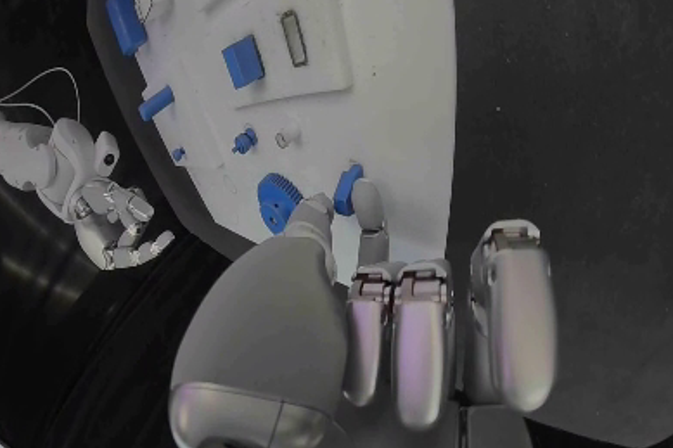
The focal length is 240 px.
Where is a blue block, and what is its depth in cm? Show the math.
Position in the image: (243, 57)
Endpoints: (237, 43), (250, 83)
Apparent size = sqrt((250 - 237)**2 + (83 - 43)**2) = 42 px
Real size ~ 2.1 cm
Depth = focal length * real size / apparent size = 240 * 2.1 / 42 = 12.0 cm
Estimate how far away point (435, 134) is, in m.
0.103
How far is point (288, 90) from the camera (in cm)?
12.7
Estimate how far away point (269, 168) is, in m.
0.200
